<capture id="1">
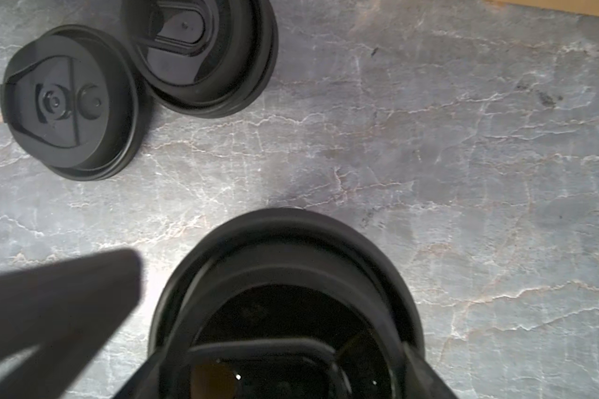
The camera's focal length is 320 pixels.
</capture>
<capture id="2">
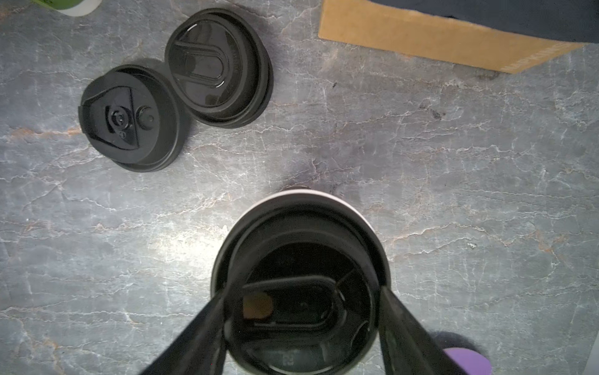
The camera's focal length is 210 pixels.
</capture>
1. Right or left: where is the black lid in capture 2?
left
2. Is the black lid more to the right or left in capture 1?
left
